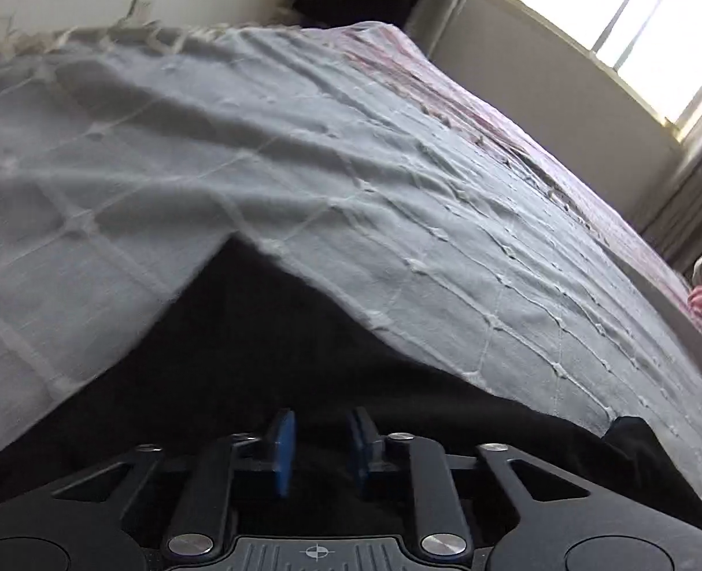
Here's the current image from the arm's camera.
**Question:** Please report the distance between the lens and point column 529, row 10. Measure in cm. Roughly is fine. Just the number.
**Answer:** 181

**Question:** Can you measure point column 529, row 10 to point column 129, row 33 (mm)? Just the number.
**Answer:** 2265

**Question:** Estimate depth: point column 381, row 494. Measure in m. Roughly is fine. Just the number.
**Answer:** 0.09

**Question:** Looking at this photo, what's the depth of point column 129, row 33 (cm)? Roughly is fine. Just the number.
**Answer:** 30

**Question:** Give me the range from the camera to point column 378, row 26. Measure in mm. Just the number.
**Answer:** 1087

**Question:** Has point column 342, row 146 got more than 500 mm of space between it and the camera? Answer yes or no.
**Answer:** No.

